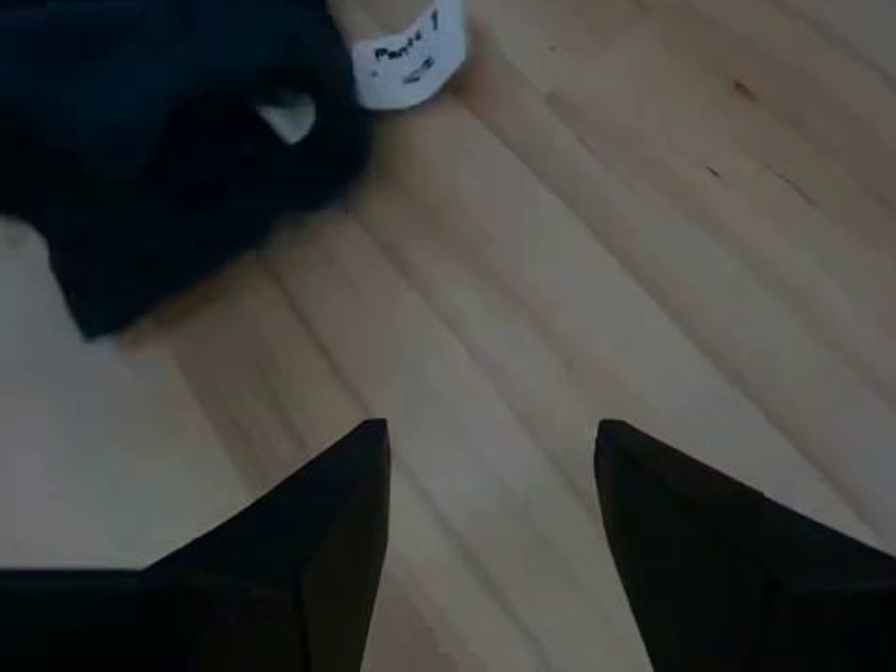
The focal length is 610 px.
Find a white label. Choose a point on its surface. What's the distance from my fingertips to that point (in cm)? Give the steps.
Where the fingertips would meet: pixel (499, 443), depth: about 10.9 cm
White label: pixel (407, 53), depth: about 22.5 cm
Forward = object depth - fingertip depth = 22.5 - 10.9 = 11.6 cm
Right of the fingertips: about -2.3 cm
Down from the fingertips: about -12.5 cm
Total distance = sqrt(forward^2 + right^2 + down^2) = sqrt(11.6^2 + (-2.3)^2 + (-12.5)^2) = 17.2 cm
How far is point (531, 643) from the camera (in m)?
0.17
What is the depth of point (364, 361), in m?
0.21
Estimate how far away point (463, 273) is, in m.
0.20
